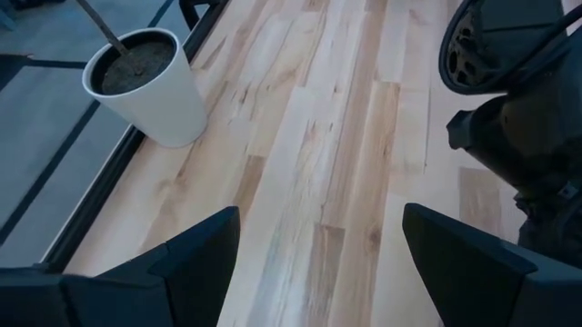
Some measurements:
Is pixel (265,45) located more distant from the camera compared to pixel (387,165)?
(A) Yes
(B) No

(A)

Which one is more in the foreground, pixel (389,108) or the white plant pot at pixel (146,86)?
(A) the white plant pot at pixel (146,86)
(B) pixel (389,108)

(A)

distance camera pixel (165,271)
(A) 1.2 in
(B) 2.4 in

(B)

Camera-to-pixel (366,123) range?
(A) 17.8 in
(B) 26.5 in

(A)

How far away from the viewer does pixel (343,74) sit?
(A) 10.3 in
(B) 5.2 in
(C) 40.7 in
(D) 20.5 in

(D)

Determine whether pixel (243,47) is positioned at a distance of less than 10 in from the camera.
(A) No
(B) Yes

(A)

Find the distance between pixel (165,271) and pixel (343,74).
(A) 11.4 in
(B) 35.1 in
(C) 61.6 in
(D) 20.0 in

(D)

